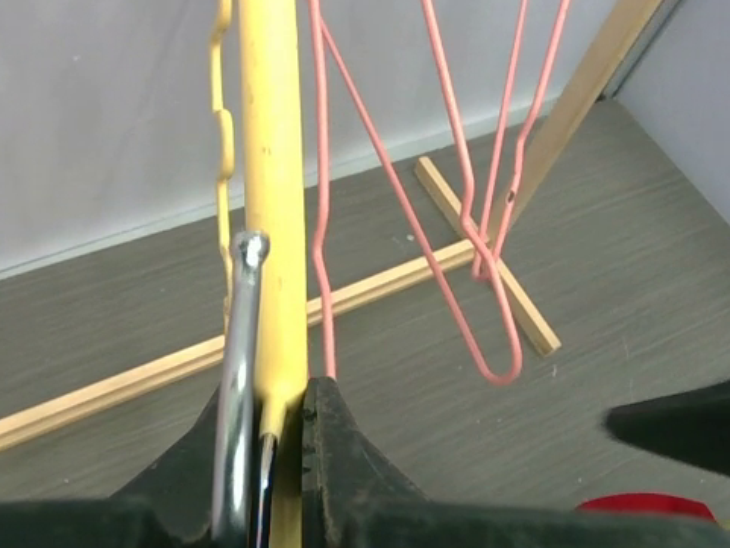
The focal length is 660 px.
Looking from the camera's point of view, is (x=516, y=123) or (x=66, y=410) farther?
(x=516, y=123)

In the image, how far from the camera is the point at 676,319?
0.781 m

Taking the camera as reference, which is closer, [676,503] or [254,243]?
[254,243]

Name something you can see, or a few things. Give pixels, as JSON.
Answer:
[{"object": "notched bar", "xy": [225, 143]}]

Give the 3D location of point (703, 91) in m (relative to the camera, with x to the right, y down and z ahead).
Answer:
(0.416, -0.226, 0.871)

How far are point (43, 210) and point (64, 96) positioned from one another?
14.2 cm

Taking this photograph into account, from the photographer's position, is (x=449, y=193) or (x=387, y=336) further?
(x=449, y=193)

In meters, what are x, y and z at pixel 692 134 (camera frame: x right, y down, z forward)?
(0.416, -0.179, 0.897)

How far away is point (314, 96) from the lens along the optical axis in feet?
2.275

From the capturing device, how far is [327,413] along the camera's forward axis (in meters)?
0.112

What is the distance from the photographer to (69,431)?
57.7 cm

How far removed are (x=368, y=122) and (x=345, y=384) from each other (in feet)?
0.929

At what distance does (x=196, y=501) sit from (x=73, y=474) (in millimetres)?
561

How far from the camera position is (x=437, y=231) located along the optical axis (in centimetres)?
78.3

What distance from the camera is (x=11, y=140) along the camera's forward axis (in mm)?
534

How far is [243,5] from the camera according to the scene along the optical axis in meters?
0.124

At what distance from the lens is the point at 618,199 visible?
862 millimetres

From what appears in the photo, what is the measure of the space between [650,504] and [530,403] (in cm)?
23.3
